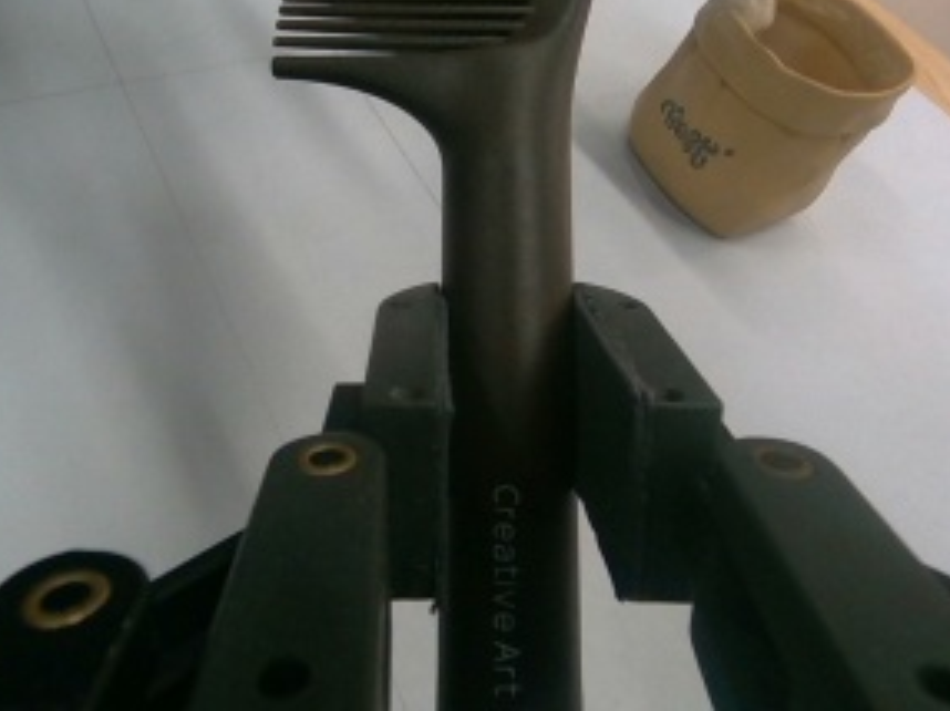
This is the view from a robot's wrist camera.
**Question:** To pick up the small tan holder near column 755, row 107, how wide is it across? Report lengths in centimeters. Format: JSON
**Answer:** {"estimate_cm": 9.8}

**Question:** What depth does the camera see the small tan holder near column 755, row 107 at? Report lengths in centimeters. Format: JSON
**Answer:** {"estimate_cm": 25.6}

